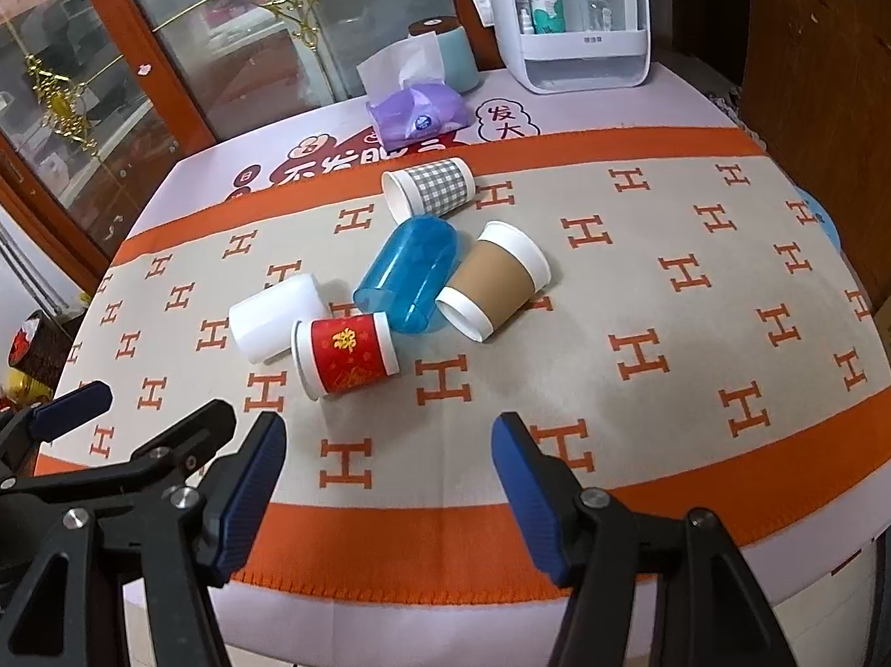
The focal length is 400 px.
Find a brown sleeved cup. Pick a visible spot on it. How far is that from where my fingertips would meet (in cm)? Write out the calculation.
Where the fingertips would meet: pixel (391, 423), depth ≈ 12.9 cm
Brown sleeved cup: pixel (504, 269), depth ≈ 30.9 cm
Ahead = object depth - fingertip depth = 30.9 - 12.9 = 18.0 cm
Right of the fingertips ≈ 9.2 cm
Down from the fingertips ≈ -7.2 cm
Total distance = sqrt(ahead^2 + right^2 + down^2) = sqrt(18.0^2 + 9.2^2 + (-7.2)^2) = 21.5 cm
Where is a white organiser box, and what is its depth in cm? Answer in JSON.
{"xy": [581, 57], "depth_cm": 47.6}
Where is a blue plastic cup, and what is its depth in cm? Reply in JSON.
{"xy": [410, 269], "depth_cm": 34.0}
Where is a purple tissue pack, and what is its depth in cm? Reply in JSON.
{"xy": [425, 110], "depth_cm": 52.3}
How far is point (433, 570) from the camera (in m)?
0.25
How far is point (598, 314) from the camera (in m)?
0.32
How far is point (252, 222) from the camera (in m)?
0.56
